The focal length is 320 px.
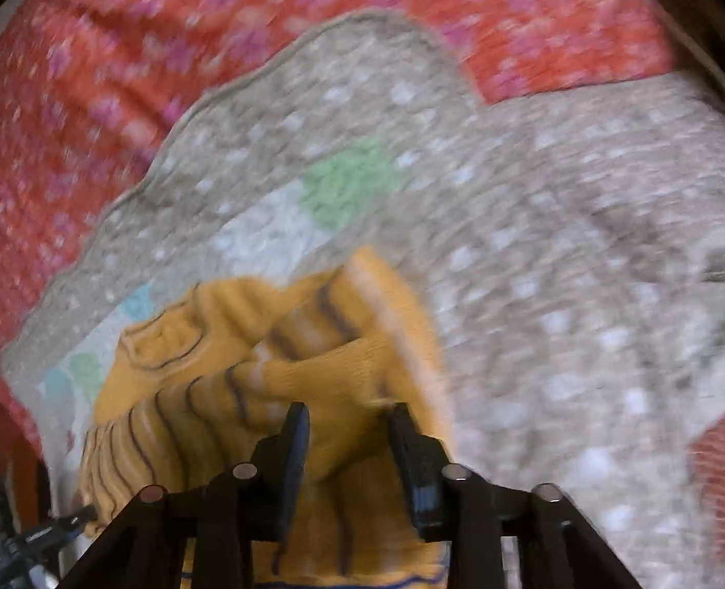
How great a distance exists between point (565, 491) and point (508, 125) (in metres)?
0.24

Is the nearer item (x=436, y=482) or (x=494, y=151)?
(x=436, y=482)

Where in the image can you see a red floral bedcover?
(96, 103)

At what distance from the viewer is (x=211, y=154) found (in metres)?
0.22

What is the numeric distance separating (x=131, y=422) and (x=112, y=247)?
0.19 m

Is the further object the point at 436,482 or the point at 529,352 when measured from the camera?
the point at 529,352

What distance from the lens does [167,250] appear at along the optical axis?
27.0cm

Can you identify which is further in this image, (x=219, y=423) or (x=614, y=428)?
(x=219, y=423)

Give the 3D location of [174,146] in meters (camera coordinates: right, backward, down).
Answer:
(-0.154, -0.212, -0.128)

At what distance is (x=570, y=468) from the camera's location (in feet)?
0.32

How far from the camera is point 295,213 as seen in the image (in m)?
0.25

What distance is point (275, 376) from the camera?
0.15 metres

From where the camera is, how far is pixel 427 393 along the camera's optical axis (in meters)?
0.13

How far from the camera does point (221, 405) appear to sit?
15.6 cm

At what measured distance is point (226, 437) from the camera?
153 mm

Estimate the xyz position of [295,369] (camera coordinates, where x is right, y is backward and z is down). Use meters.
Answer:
(-0.031, -0.144, 0.035)

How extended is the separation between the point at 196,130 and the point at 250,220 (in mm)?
95

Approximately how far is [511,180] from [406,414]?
165mm
